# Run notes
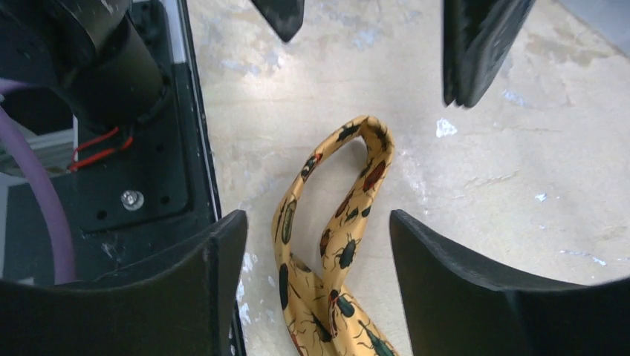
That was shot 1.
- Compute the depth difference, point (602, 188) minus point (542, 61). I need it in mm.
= -43
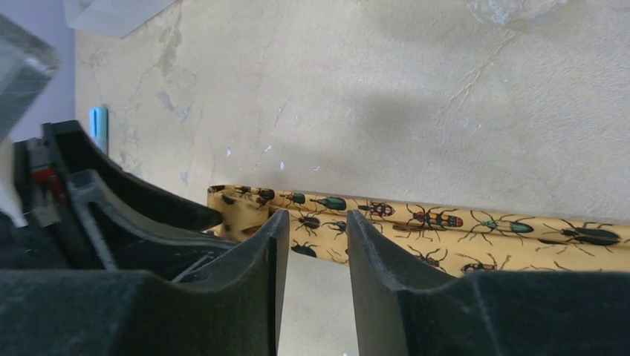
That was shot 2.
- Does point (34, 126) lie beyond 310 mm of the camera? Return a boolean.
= true
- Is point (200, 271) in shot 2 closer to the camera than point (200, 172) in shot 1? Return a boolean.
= true
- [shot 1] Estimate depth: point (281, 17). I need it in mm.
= 133
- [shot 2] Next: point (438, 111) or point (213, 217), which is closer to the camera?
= point (438, 111)
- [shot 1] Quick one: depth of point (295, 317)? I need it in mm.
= 180
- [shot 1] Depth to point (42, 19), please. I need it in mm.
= 136
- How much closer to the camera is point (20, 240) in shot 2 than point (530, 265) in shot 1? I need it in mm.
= 80
